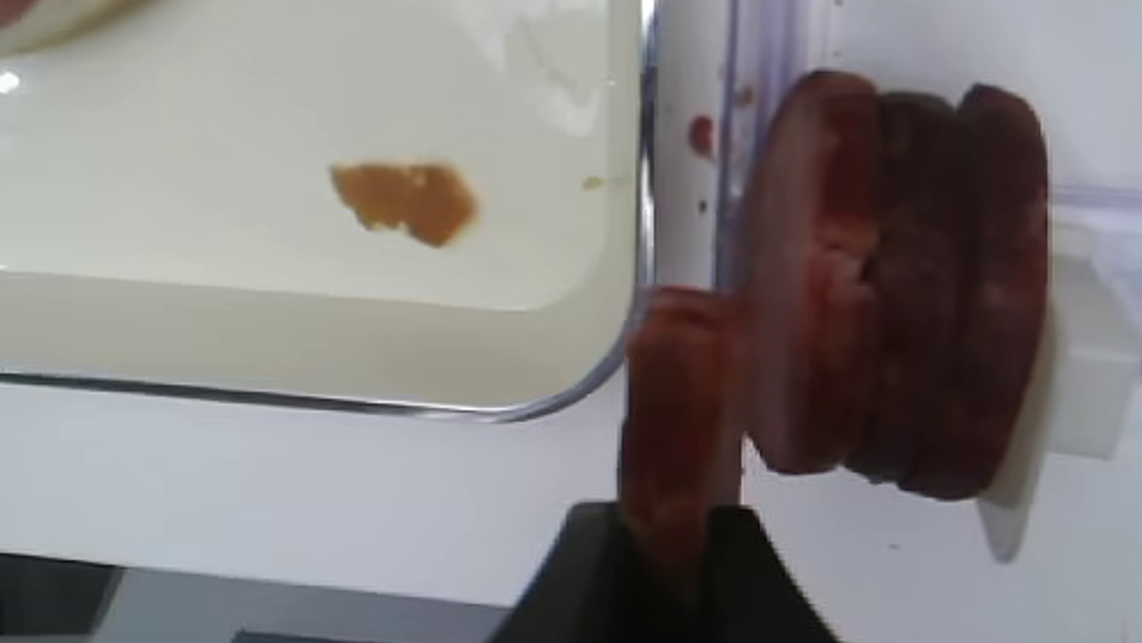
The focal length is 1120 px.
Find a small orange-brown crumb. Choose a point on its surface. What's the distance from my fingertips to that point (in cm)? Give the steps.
Where the fingertips would meet: at (665, 596), depth ≈ 11.9 cm
Small orange-brown crumb: at (422, 199), depth ≈ 20.5 cm
Ahead = object depth - fingertip depth = 20.5 - 11.9 = 8.6 cm
Right of the fingertips ≈ -4.4 cm
Down from the fingertips ≈ -4.9 cm
Distance = sqrt(ahead^2 + right^2 + down^2) = sqrt(8.6^2 + (-4.4)^2 + (-4.9)^2) = 10.8 cm
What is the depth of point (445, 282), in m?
0.211
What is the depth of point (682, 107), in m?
0.195
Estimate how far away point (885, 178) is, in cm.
14.4
